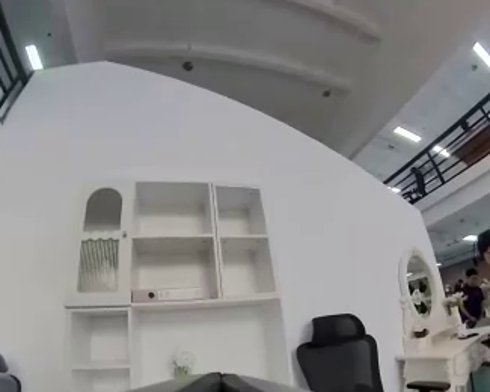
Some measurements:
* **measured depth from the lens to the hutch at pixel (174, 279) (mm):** 1149
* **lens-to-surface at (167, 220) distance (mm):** 1346
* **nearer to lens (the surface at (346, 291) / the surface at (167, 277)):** surface at (167, 277)
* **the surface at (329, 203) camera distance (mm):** 1791
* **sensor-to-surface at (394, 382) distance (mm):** 1125
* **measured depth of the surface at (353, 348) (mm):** 1073
